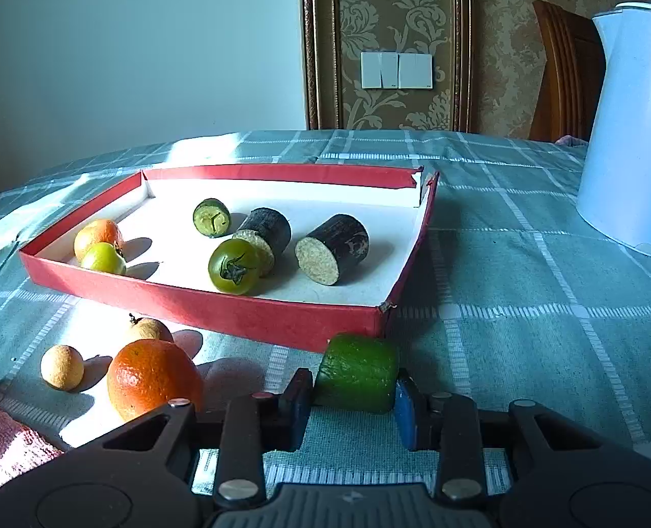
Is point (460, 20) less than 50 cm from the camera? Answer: No
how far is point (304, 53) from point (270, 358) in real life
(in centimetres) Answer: Approximately 75.8 cm
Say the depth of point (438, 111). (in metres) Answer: Approximately 0.857 m
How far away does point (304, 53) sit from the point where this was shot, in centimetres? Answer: Approximately 74.7 cm
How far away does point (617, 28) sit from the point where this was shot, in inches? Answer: Approximately 8.5 in
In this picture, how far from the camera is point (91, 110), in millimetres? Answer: Approximately 798 mm
